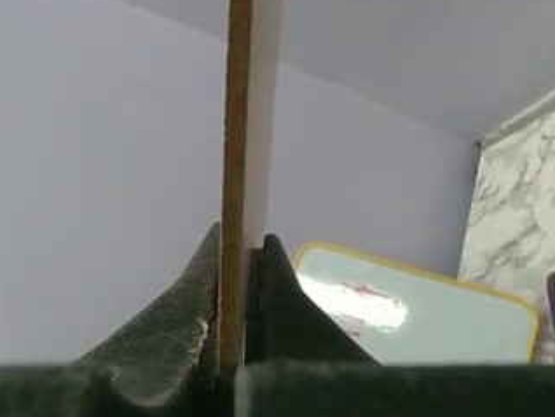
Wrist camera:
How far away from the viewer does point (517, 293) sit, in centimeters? 80.6 cm
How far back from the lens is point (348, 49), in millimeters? 956 mm
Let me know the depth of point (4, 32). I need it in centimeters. 91.2 cm
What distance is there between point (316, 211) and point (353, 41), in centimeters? 24.8 cm
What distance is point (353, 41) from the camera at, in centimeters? 92.9 cm
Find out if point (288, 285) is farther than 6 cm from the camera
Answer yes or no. Yes
